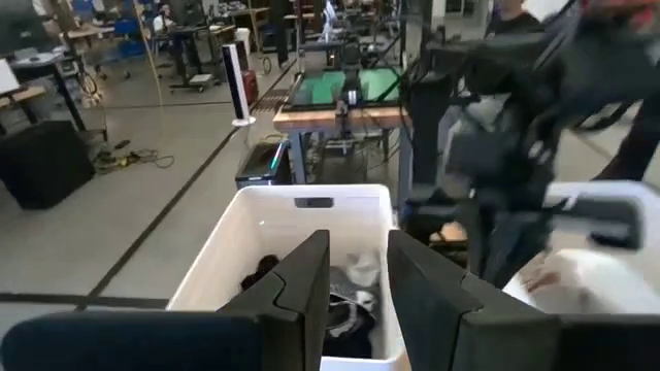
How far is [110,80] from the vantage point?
534.8cm

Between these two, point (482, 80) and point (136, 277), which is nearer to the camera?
point (482, 80)

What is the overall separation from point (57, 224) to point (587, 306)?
3262mm

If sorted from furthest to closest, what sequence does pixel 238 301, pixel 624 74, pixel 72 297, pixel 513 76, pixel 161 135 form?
1. pixel 161 135
2. pixel 72 297
3. pixel 513 76
4. pixel 624 74
5. pixel 238 301

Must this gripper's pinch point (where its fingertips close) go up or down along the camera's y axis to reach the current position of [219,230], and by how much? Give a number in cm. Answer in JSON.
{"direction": "down", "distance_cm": 5.2}

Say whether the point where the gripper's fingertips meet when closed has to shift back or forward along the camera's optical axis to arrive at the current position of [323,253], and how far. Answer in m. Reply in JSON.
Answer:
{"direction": "back", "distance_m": 0.024}

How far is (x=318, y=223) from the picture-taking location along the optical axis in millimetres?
696

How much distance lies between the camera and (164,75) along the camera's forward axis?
567.3cm

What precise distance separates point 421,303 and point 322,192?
589 mm

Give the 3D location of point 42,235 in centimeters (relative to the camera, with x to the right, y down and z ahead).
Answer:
(-215.2, 35.1, 245.7)

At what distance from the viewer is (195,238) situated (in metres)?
2.287

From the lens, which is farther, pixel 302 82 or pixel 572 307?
pixel 302 82

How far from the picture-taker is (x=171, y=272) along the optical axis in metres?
2.027

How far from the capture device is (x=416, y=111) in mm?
589

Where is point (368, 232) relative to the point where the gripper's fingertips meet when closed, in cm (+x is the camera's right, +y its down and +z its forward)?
(6.5, 7.2, 57.9)

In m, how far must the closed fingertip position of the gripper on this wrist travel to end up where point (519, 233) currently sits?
0.216

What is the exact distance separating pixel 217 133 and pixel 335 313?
3.810 meters

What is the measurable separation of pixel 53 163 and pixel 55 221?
21.06 inches

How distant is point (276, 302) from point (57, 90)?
468.3 centimetres

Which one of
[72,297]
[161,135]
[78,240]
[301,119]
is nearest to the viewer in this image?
[301,119]

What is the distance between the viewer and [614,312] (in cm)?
44.4

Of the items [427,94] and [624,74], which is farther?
[427,94]

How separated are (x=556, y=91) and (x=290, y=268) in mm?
278

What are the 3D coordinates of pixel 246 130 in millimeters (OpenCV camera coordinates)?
(-993, -677, 3898)

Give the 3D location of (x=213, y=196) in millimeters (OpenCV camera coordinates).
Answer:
(-974, 66, 2753)

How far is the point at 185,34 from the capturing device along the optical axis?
5.301 m

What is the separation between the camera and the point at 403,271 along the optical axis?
0.089m
